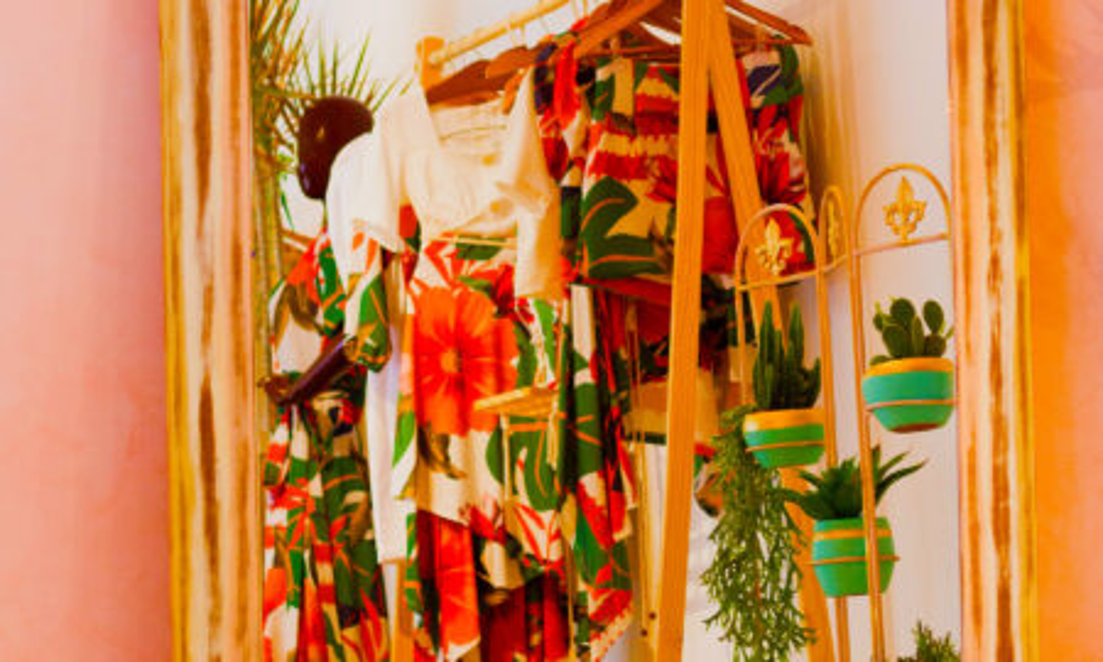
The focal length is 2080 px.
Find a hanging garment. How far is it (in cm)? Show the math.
Location: (653, 167)
Edges: (574, 229), (800, 91)
Size in pixels = √((800 − 574)² + (229 − 91)²) = 265 px
True size ≈ 52.1 cm
Depth = focal length × true size ÷ size in pixels = 2080 × 52.1 ÷ 265 = 408.9 cm
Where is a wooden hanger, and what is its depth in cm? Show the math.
Location: (469, 87)
Edges: (425, 96), (513, 74)
Size in pixels = √((513 − 425)² + (96 − 74)²) = 91 px
True size ≈ 17.7 cm
Depth = focal length × true size ÷ size in pixels = 2080 × 17.7 ÷ 91 = 404.6 cm
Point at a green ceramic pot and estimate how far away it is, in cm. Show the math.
Location: (910, 388)
Edges: (864, 395), (952, 391)
Size in pixels = √((952 − 864)² + (395 − 391)²) = 88 px
True size ≈ 14.8 cm
Depth = focal length × true size ÷ size in pixels = 2080 × 14.8 ÷ 88 = 349.8 cm
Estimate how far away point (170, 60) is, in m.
3.269
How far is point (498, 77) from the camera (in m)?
4.169
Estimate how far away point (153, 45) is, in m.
3.338
